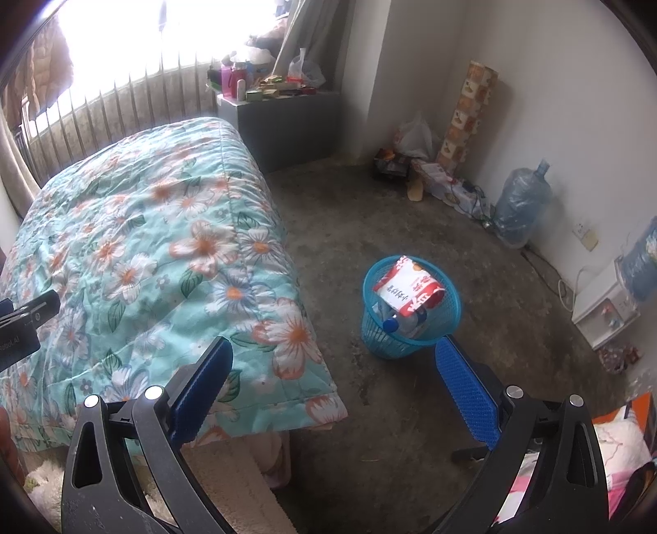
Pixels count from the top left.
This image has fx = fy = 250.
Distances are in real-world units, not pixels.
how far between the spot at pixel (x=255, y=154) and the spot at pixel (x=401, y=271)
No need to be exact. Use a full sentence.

The Euclidean distance from the spot at pixel (x=255, y=154) to the spot at pixel (x=401, y=271) measures 92 cm.

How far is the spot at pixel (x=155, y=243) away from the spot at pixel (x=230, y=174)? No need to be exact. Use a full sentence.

The distance separating the spot at pixel (x=155, y=243) and the spot at pixel (x=230, y=174) is roughly 16 cm.

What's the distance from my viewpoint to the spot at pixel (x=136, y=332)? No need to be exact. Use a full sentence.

From the lens, the spot at pixel (x=136, y=332) is about 19 cm away.

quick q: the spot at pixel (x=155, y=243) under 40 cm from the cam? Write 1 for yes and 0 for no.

1

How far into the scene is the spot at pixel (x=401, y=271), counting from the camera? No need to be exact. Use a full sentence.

In this image, the depth of the spot at pixel (x=401, y=271) is roughly 63 cm.

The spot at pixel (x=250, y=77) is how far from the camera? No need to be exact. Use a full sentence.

The depth at the spot at pixel (x=250, y=77) is 89 cm.

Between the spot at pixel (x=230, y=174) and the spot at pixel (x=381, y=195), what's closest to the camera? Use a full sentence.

Between the spot at pixel (x=230, y=174) and the spot at pixel (x=381, y=195), the one closer to the camera is the spot at pixel (x=230, y=174).

